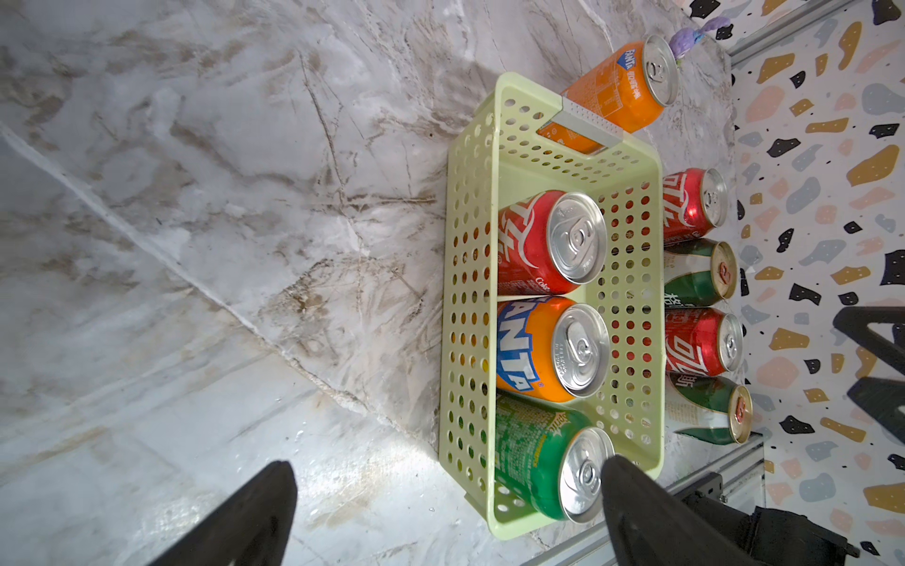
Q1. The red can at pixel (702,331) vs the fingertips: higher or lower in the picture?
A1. In the picture, the red can at pixel (702,331) appears higher than the fingertips.

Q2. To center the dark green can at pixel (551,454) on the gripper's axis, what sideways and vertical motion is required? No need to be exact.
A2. To line the gripper up with the dark green can at pixel (551,454) in its own frame, it should move 6 centimeters to the right and 8 centimeters down.

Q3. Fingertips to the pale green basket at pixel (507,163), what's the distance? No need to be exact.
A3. I'd put it at 29 centimeters.

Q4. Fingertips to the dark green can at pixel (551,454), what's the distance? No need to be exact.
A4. I'd put it at 12 centimeters.

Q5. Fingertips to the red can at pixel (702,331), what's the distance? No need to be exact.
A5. I'd put it at 33 centimeters.

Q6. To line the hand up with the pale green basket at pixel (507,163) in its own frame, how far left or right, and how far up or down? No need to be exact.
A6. You'd move 6 centimeters to the right and 5 centimeters up.

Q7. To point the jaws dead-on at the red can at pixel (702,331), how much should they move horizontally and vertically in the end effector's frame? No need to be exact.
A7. Aligning the claw with the red can at pixel (702,331) in gripper coordinates takes 25 centimeters to the right and 8 centimeters down.

